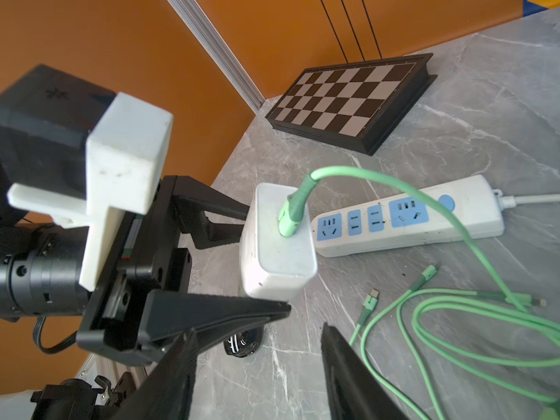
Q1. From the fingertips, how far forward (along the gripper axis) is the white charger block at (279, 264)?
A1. 1.0 in.

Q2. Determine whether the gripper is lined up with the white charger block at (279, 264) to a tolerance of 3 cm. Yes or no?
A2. yes

